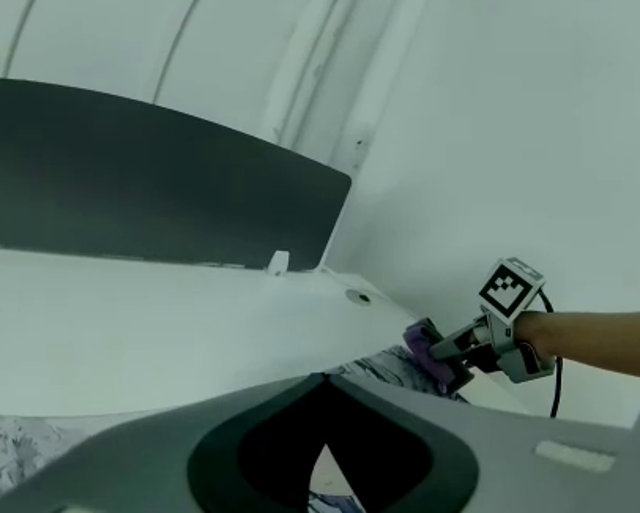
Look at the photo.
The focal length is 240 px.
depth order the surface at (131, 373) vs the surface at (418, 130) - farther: The surface at (418, 130)
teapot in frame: NO
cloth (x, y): (424, 340)
